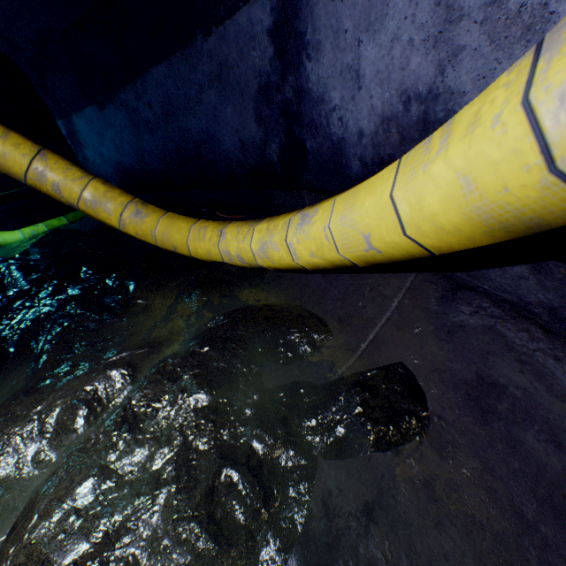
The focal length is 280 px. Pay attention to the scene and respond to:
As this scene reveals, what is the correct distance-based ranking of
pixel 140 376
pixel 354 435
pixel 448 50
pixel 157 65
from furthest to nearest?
pixel 157 65 > pixel 140 376 > pixel 448 50 > pixel 354 435

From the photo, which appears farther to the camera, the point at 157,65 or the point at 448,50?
the point at 157,65

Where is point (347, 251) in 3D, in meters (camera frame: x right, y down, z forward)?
(0.31, -0.15, 1.38)

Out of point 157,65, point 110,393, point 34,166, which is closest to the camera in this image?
point 110,393

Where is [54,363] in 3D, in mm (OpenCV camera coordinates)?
(-1554, 550, 1924)

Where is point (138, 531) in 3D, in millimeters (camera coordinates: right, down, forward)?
(-515, 883, 1008)

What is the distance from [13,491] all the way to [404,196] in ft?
6.67

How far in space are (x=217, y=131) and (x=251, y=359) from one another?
3.23m

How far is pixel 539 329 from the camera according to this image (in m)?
1.06

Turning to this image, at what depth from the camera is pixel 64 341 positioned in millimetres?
2078

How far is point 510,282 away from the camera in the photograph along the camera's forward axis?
1.21m

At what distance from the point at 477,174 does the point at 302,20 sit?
84.0 inches

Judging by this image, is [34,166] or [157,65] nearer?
[34,166]

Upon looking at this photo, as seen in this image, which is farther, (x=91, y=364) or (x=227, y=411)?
(x=91, y=364)

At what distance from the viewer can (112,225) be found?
3059mm

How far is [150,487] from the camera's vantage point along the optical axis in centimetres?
112

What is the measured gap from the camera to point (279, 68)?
2.48 meters

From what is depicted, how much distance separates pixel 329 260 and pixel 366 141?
936 millimetres

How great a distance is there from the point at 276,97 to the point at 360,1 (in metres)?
1.24

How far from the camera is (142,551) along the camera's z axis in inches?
37.5

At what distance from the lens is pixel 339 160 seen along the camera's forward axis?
228cm

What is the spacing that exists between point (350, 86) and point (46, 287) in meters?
3.58

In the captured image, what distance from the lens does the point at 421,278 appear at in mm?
1556
